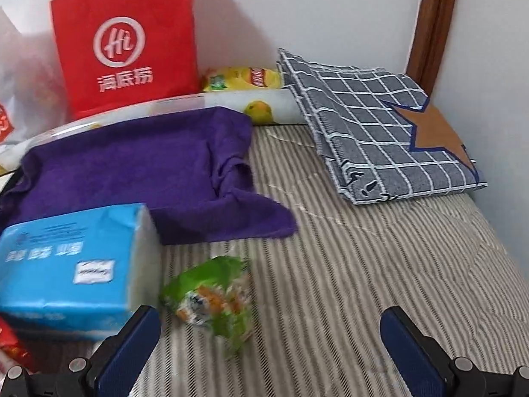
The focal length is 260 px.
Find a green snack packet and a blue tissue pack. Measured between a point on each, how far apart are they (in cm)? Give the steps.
Green snack packet: pixel (212, 295), depth ≈ 13.4 cm
Blue tissue pack: pixel (69, 276), depth ≈ 12.2 cm
Difference across the image ≈ 8.9 cm
Depth difference = 13.4 − 12.2 = 1.2 cm
Total distance = √(difference across the image² + depth difference²) = √(8.9² + 1.2²) = 9.0 cm
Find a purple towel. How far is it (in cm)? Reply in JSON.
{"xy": [181, 164], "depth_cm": 28.8}
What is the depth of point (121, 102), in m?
0.34
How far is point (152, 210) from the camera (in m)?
0.19
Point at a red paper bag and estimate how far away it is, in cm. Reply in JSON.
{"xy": [124, 31], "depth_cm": 24.8}
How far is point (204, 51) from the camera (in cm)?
39.3
